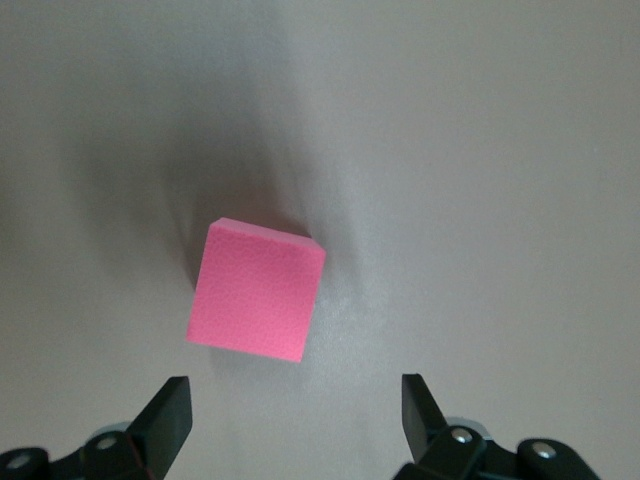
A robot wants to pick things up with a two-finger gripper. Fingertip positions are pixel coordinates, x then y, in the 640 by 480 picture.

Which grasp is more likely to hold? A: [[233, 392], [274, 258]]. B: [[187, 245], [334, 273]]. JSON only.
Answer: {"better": "B", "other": "finger_hits_object"}

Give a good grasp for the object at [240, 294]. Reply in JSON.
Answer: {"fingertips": [[186, 266], [326, 296]]}

